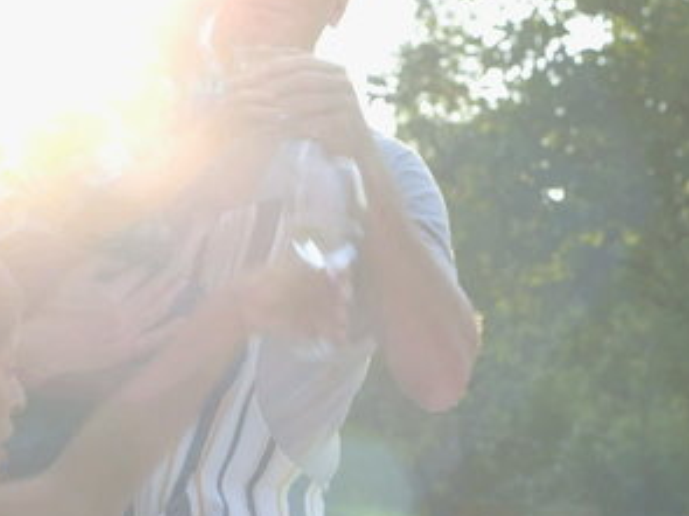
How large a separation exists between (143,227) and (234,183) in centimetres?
12

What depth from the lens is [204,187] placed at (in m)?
2.62

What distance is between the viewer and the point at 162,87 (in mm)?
2514

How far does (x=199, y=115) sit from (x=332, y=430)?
16.9 inches

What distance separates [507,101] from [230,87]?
26.8m

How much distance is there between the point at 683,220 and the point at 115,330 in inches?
1099

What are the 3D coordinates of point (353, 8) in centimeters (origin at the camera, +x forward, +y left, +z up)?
(301, -1, 32)

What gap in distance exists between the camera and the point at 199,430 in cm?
266

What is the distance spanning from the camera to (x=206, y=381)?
2.53 meters

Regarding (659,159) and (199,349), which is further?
(659,159)

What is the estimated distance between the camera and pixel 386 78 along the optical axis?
31366 millimetres

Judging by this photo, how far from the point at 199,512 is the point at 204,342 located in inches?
9.1

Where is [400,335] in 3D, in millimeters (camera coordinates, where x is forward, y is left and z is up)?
(2844, -68, -94)

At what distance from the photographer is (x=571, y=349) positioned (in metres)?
31.8

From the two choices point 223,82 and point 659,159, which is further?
point 659,159

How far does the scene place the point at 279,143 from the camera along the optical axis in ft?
8.67

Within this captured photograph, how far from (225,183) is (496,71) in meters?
27.2

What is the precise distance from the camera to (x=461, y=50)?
101 ft

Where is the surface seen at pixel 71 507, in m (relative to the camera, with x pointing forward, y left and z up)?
(2.51, 0.30, -0.27)

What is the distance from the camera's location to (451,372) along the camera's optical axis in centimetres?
290
